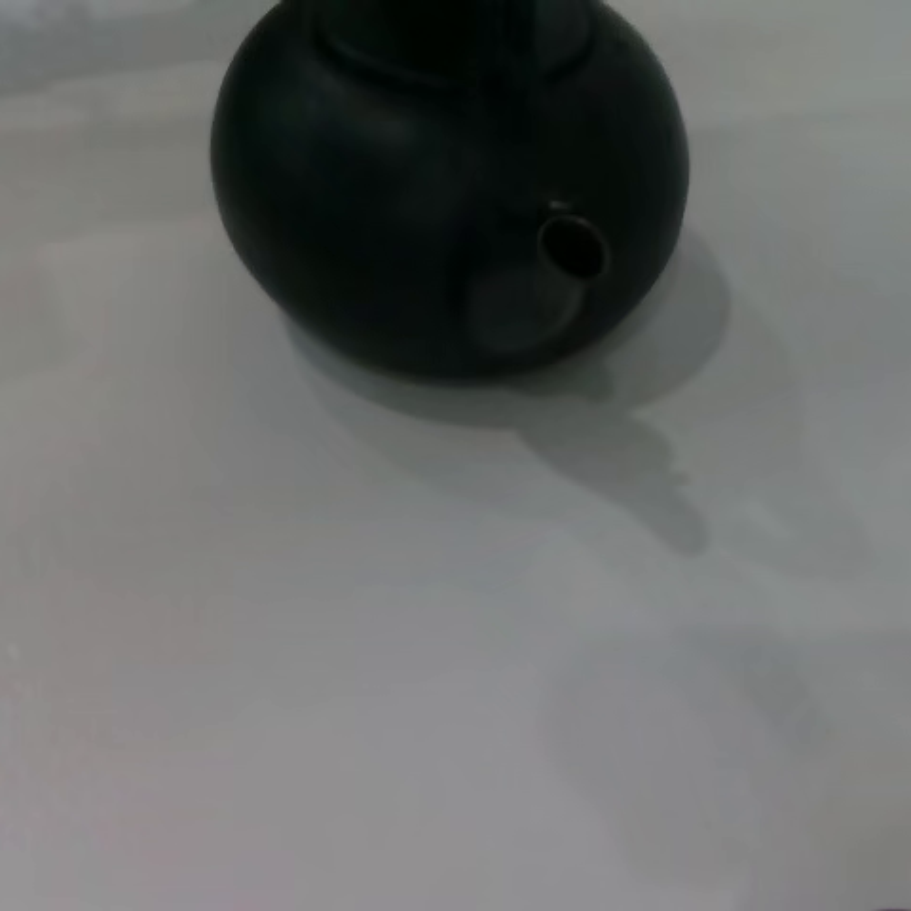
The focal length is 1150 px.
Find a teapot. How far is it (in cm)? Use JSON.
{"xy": [446, 181], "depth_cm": 25.8}
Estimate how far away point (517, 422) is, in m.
0.306
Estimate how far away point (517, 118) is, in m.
0.261
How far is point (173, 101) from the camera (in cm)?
39.9
